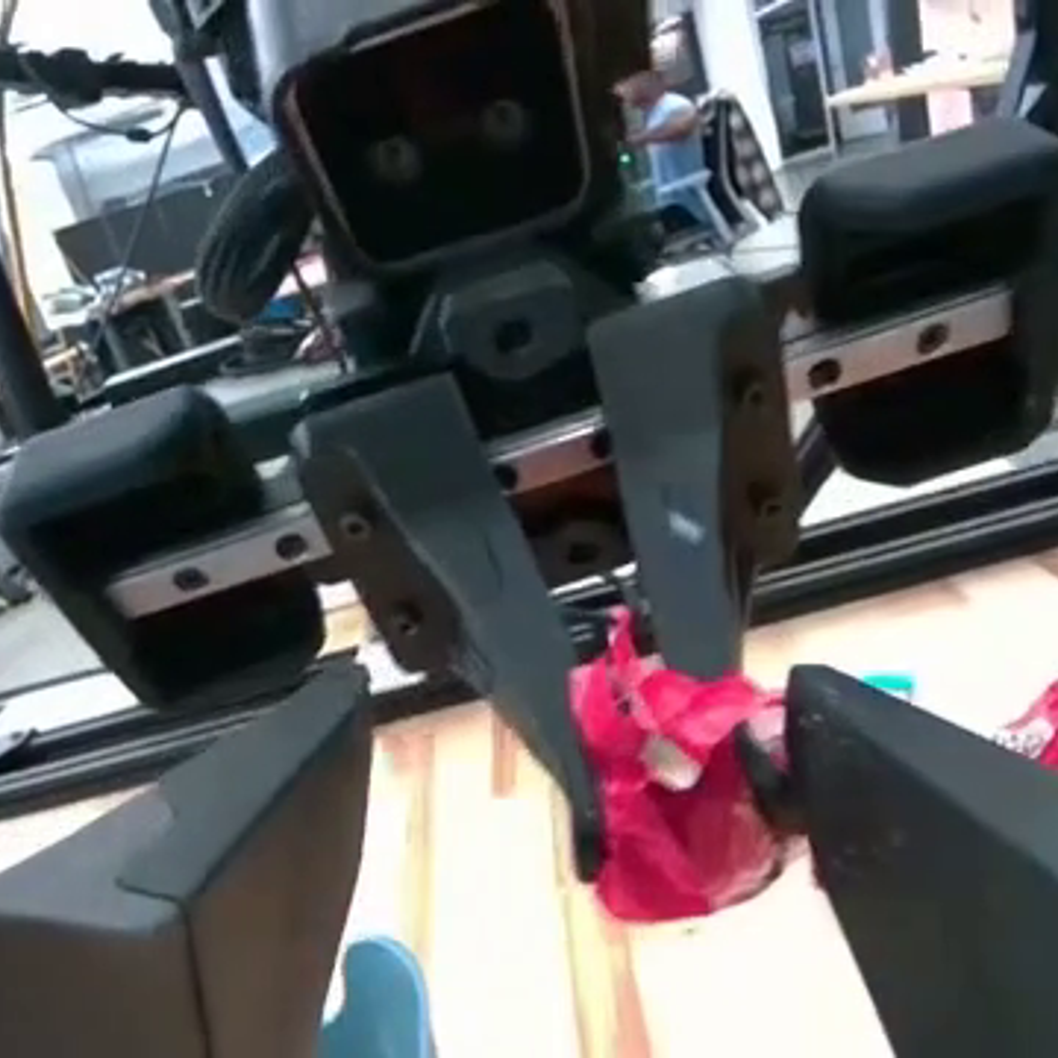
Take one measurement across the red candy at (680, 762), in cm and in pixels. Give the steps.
Actual size ≈ 2.2 cm
Opposite edges: (595, 770), (785, 753)
Size in pixels = sqrt((785 - 595)^2 + (770 - 753)^2) = 191 px
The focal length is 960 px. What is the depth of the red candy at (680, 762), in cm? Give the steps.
Distance = focal length * actual size / size in pixels = 960 * 2.2 / 191 = 11.1 cm
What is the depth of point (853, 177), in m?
0.15
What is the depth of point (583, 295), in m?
0.17
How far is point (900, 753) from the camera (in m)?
0.08
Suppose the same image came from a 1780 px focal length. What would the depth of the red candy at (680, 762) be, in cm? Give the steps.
Distance = focal length * actual size / size in pixels = 1780 * 2.2 / 191 = 20.5 cm
